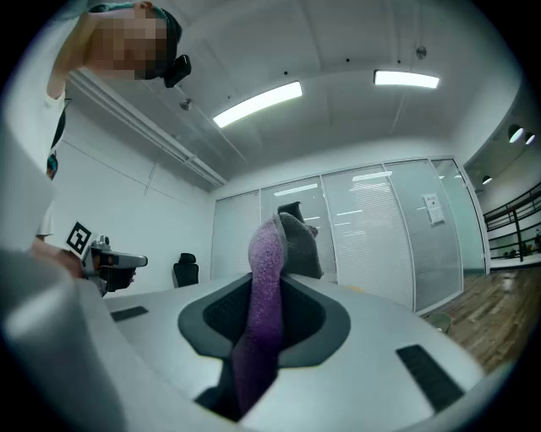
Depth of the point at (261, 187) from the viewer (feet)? Looks like 7.5 feet.
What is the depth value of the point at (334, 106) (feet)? 6.0 feet, roughly.
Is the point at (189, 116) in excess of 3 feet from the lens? Yep
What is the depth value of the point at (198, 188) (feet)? Roughly 8.4 feet from the viewpoint.
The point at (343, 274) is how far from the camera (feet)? Roughly 4.7 feet from the viewpoint.
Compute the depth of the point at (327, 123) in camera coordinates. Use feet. It's about 7.1 feet away.
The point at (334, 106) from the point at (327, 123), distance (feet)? The distance is about 1.2 feet.
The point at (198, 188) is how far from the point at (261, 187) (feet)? About 4.8 feet apart.
